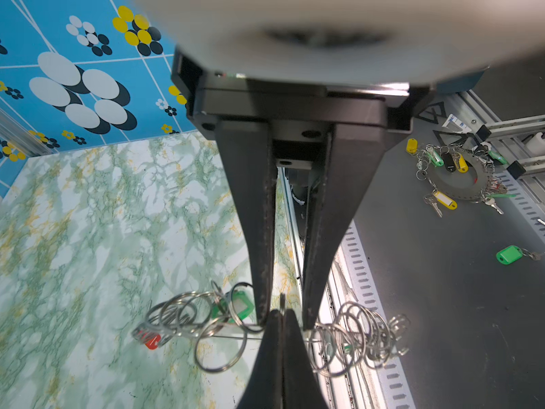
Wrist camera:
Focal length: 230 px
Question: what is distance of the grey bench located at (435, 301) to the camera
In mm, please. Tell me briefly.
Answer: The estimated depth of the grey bench located at (435, 301) from the camera is 390 mm.

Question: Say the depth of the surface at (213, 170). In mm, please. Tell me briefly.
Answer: The estimated depth of the surface at (213, 170) from the camera is 584 mm.

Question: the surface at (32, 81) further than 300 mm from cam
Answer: Yes.

